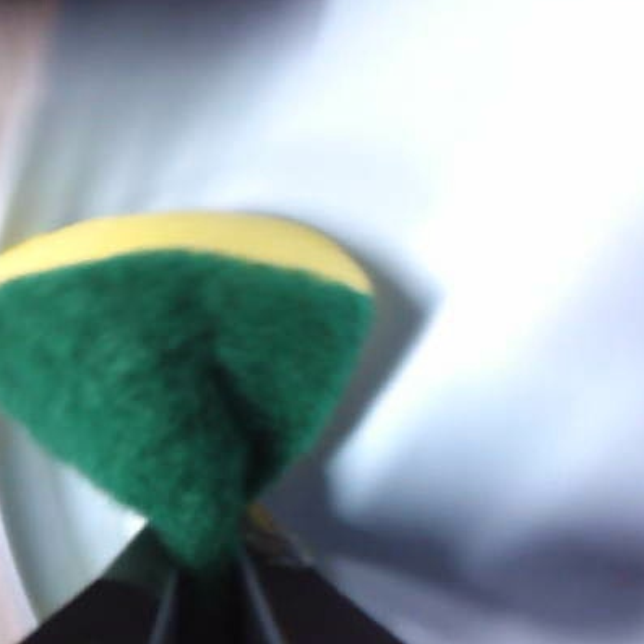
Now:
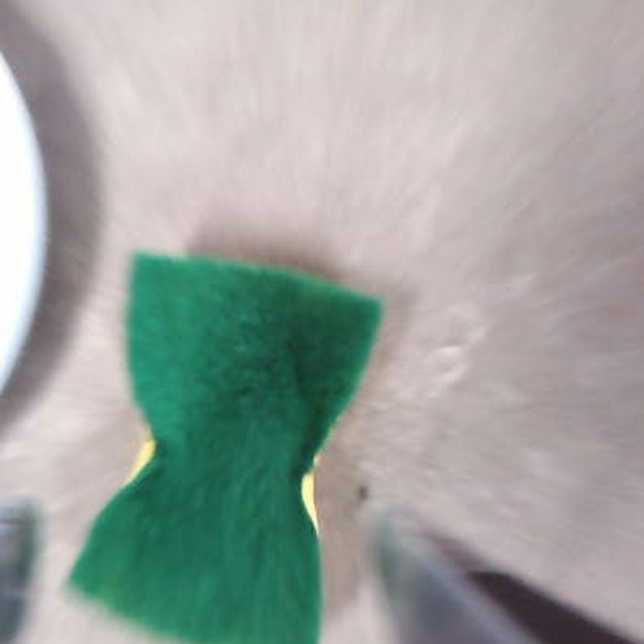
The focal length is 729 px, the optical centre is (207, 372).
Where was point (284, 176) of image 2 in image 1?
out of view
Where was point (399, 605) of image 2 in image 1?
on the gripper
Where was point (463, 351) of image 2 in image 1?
out of view
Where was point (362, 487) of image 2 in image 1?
out of view
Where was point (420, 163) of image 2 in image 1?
out of view
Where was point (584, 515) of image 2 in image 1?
out of view
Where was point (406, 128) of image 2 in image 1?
out of view
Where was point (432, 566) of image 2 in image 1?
on the gripper
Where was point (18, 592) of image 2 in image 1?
on the gripper
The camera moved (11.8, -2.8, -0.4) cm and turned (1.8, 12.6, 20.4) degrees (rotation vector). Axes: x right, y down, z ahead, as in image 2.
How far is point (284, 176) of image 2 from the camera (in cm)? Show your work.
Same point in image 1: out of view, so can't triangulate
Depth by eye ≈ 22.3 cm
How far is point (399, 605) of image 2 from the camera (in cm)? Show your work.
Same point in image 1: it moves with the camera, so can't triangulate
Depth by eye ≈ 11.8 cm
